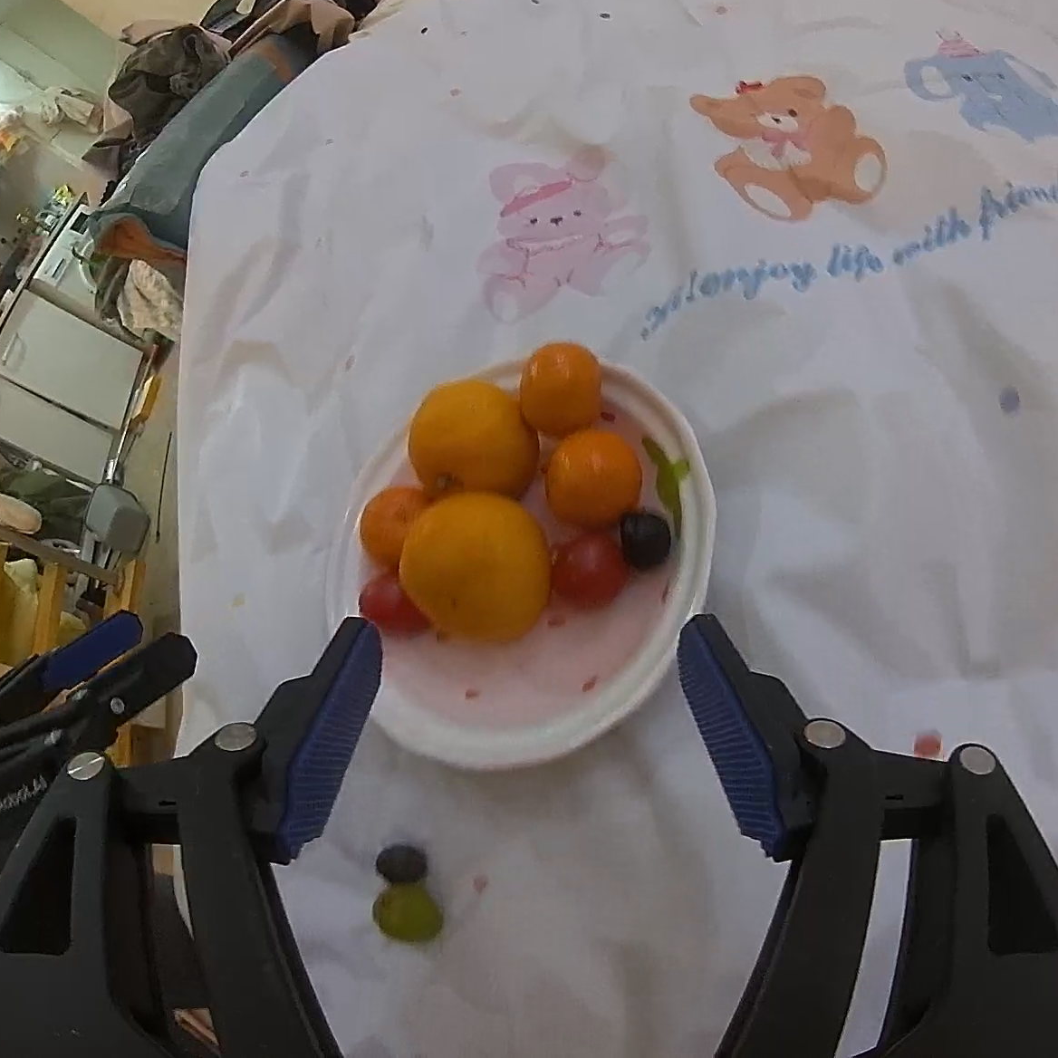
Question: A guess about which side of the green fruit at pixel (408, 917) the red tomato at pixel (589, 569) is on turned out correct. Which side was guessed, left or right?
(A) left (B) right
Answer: B

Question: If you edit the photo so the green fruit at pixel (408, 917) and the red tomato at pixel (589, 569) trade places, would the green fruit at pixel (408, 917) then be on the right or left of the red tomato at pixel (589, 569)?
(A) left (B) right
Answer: B

